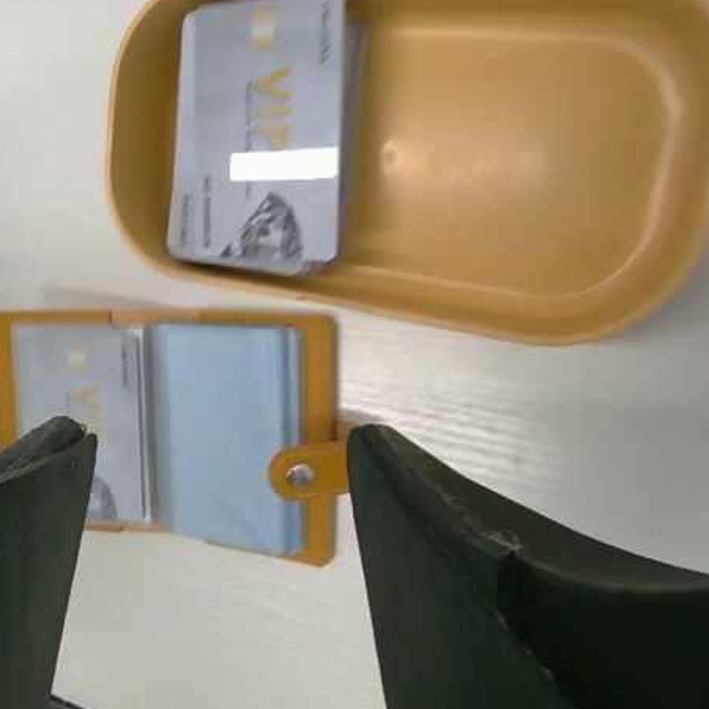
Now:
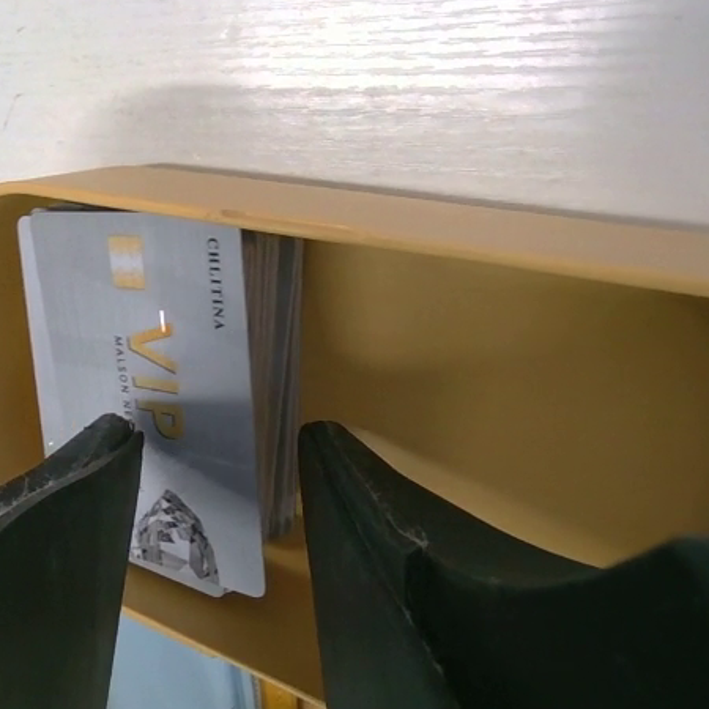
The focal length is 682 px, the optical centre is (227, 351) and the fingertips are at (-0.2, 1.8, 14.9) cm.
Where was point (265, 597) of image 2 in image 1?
[335, 259]
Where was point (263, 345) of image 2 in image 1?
[346, 75]
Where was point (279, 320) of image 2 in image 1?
[354, 63]
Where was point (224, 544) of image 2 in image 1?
[309, 221]
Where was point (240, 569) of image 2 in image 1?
[318, 239]
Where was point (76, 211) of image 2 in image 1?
[231, 1]
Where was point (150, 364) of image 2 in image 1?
[271, 98]
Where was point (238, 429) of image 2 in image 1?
[327, 133]
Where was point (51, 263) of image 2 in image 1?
[206, 40]
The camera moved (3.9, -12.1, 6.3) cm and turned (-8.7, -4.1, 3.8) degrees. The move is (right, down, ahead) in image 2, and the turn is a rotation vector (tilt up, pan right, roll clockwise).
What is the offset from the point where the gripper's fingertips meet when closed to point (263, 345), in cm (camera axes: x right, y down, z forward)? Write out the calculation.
In image 1: (346, 75)
Lens distortion: small
With the camera's turn undone = (346, 75) rotated by (8.7, 4.1, -3.8) degrees = (385, -70)
Disparity in y = -70 - 345 = -415 px
Pixels from centre = -70 - 351 = -421 px
Depth = (focal length * move down - pixels from centre * move ahead) / disparity = (682 * (-12.1) - (-421) * 6.3) / (-415) = (-8252.2 - (-2652.3)) / (-415) = -5599.9 / (-415) = 13.5 cm
Right of the camera = (x - centre x) * depth / focal length = (263 - 227) * 13.5 / 682 = 0.7 cm
Down from the camera = (y - centre y) * depth / focal length = (345 - 351) * 13.5 / 682 = -0.1 cm
From the fingertips = (right, down, depth) - fingertips = (0.7, -0.1, 13.5) - (-0.2, 1.8, 14.9) = (0.9, -1.9, -1.4) cm
Would closing now pinch that exact spot? no
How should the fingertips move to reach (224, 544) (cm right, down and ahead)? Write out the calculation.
In image 1: (309, 221)
Lens distortion: small
With the camera's turn undone = (309, 221) rotated by (8.7, 4.1, -3.8) degrees = (351, 100)
Disparity in y = 100 - 544 = -444 px
Pixels from centre = 100 - 351 = -251 px
Depth = (focal length * move down - pixels from centre * move ahead) / disparity = (682 * (-12.1) - (-251) * 6.3) / (-444) = (-8252.2 - (-1581.3)) / (-444) = -6670.9 / (-444) = 15.0 cm
Right of the camera = (x - centre x) * depth / focal length = (224 - 227) * 15.0 / 682 = -0.1 cm
Down from the camera = (y - centre y) * depth / focal length = (544 - 351) * 15.0 / 682 = 4.2 cm
From the fingertips = (right, down, depth) - fingertips = (-0.1, 4.2, 15.0) - (-0.2, 1.8, 14.9) = (0.1, 2.4, 0.1) cm
Would closing now pinch that exact spot? maybe
